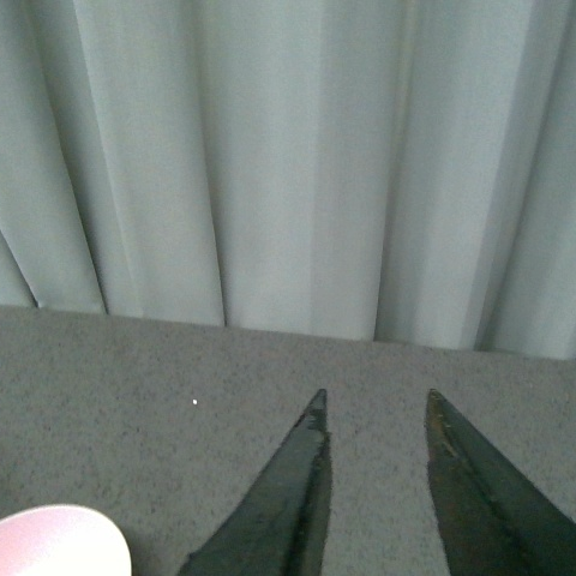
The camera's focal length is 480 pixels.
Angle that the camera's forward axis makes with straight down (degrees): 58
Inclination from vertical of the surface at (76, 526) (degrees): 31
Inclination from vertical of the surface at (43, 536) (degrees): 24
